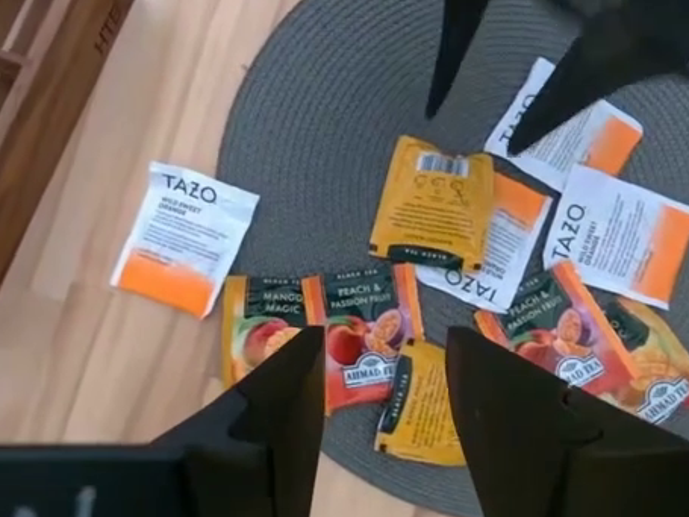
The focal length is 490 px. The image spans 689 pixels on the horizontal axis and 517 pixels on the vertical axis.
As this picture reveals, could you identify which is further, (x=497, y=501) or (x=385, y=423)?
(x=385, y=423)

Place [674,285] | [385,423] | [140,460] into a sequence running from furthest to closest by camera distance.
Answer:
[674,285]
[385,423]
[140,460]

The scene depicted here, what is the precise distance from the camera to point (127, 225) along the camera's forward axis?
293mm

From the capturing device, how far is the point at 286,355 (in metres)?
0.087

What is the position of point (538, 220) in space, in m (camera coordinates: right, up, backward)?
(0.115, 0.022, -0.292)

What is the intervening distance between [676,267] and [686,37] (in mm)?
157

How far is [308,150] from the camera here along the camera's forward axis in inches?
11.74

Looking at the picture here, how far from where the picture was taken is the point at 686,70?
0.601 feet

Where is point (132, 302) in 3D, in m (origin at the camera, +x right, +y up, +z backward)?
(-0.125, -0.026, -0.287)

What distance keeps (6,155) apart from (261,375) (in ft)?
0.830

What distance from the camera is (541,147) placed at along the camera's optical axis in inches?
11.69

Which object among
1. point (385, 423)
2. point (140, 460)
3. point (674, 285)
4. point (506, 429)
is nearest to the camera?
point (140, 460)

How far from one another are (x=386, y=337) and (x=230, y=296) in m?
0.092

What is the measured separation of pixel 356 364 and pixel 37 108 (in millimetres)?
225

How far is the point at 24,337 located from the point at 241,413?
0.279m

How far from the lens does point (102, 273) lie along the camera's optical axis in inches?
11.38

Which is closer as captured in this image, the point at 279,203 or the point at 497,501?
the point at 497,501

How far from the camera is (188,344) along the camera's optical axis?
0.934 feet

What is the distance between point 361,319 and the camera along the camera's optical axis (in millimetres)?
282

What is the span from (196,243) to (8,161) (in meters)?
0.105

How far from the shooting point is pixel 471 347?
0.090 m

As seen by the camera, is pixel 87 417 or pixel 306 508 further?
pixel 87 417

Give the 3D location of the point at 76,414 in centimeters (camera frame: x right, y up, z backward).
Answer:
(-15.4, -9.0, -27.9)
